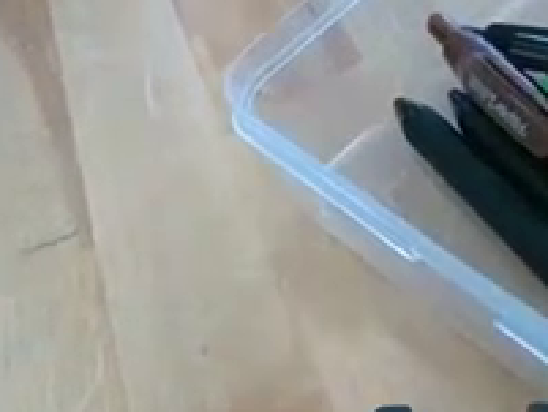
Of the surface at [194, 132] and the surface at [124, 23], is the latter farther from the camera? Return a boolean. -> True
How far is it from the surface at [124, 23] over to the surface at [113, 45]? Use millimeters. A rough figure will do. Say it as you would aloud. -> Eleven millimetres
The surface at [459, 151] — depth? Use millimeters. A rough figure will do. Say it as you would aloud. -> One hundred ninety-one millimetres
